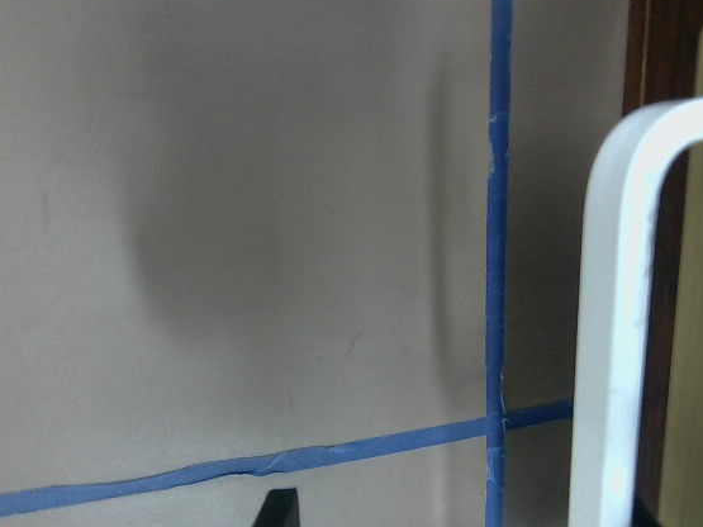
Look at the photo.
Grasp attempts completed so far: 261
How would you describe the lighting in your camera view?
Dim, with soft shadows
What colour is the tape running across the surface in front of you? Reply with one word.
Blue
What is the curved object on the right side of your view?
A glossy white handle-like bar
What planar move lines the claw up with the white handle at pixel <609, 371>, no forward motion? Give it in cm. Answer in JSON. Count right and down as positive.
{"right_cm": 4, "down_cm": -4}
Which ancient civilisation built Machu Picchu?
The Inca
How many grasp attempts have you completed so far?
I have completed 261 grasp attempts so far.
